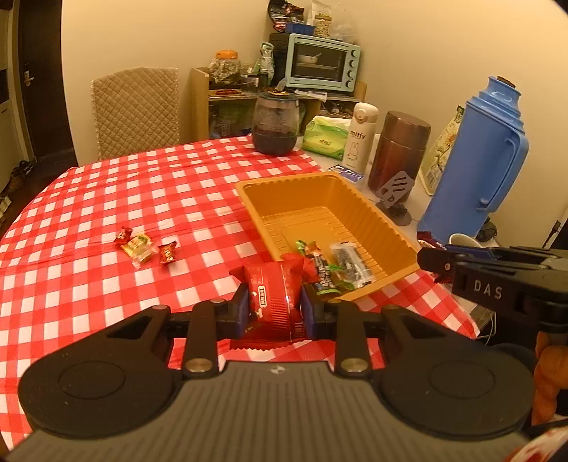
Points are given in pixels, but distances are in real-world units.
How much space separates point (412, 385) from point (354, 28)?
1667 millimetres

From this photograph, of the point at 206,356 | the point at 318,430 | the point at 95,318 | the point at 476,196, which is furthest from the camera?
the point at 476,196

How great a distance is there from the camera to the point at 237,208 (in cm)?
49.8

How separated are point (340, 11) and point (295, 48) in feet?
1.417

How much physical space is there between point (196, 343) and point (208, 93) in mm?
1198

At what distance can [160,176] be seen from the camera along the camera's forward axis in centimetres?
56.7

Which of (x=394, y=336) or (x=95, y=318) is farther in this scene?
(x=95, y=318)

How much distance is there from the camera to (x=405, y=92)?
42.23 inches

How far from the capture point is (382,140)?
547 millimetres

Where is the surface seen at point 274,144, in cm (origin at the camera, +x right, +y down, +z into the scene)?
(-0.3, -20.8, 67.2)

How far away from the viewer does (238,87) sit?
1.185m

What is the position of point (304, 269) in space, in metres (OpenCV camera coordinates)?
(0.017, 0.027, 0.155)

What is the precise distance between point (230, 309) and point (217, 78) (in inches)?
51.50

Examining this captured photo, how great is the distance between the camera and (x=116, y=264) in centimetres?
35.8

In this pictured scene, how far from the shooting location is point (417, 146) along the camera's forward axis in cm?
50.5

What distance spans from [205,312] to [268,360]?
22.6 cm

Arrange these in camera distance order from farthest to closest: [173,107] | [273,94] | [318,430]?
[173,107]
[273,94]
[318,430]

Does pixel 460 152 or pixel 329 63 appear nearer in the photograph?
pixel 460 152

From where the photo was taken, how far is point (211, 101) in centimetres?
136.3

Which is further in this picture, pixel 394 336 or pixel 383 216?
pixel 383 216

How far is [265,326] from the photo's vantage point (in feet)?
0.430

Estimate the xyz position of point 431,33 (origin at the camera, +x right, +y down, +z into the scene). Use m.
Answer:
(0.688, -0.843, 0.794)

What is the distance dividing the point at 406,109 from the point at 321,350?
123.3 centimetres
